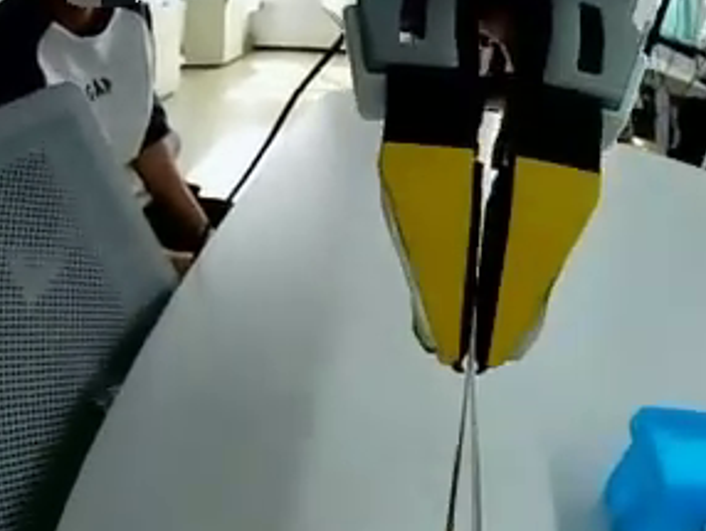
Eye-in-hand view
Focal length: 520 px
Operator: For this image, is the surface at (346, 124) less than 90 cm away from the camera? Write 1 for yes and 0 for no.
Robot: 1
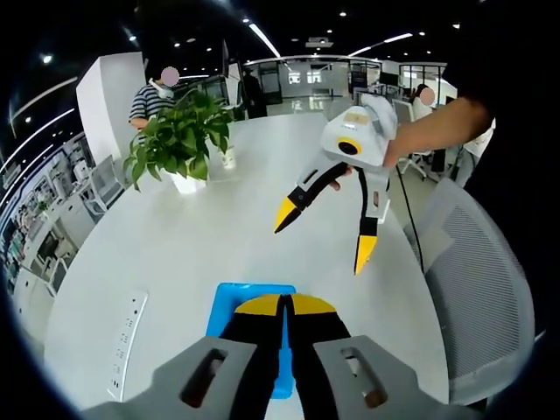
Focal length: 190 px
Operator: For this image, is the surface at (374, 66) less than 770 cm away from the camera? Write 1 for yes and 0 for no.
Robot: 1
